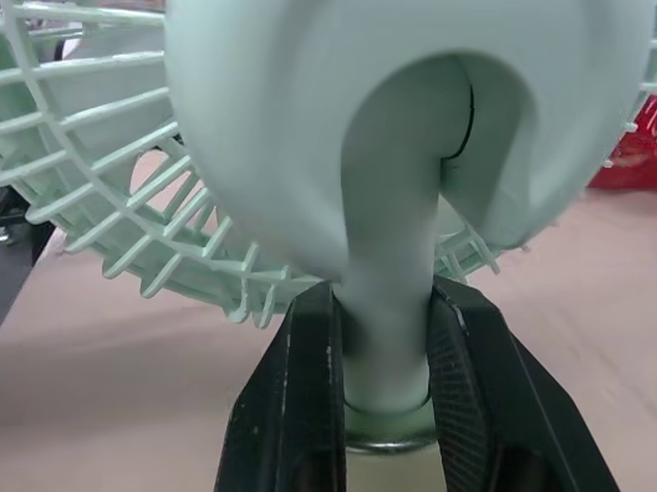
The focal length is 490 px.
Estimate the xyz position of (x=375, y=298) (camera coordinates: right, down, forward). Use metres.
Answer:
(0.008, 0.009, 0.079)

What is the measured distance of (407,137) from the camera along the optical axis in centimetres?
6.1

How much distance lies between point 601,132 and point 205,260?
0.068m

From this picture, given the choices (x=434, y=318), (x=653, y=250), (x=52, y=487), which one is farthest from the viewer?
(x=653, y=250)

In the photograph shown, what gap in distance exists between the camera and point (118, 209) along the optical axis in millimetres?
87

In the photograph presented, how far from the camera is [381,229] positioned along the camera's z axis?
70 millimetres

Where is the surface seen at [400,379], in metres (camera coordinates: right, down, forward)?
(0.013, 0.025, 0.091)

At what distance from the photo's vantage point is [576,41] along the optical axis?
0.056 m

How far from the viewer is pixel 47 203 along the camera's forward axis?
0.087m

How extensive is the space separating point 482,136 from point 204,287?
0.206 feet

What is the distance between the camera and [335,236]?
0.060 m

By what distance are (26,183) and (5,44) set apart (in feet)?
0.072

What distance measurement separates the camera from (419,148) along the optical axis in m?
0.063

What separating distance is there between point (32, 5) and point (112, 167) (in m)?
0.026

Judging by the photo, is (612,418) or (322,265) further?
(612,418)

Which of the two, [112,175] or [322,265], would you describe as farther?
[112,175]

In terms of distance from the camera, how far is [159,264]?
9.4cm
